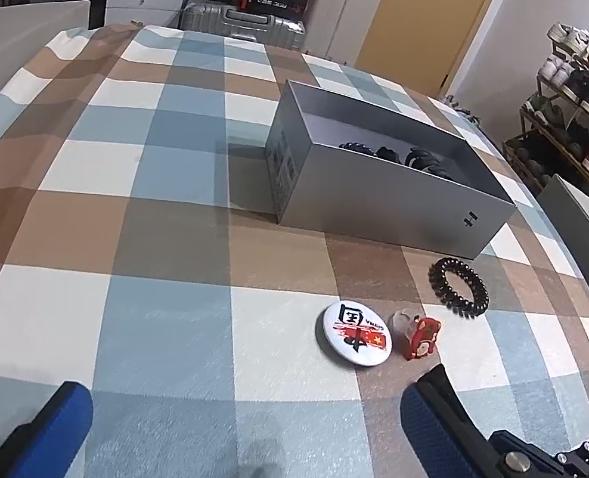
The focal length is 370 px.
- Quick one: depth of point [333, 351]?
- 18.6cm
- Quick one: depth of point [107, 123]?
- 26.5cm
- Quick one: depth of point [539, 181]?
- 139.2cm
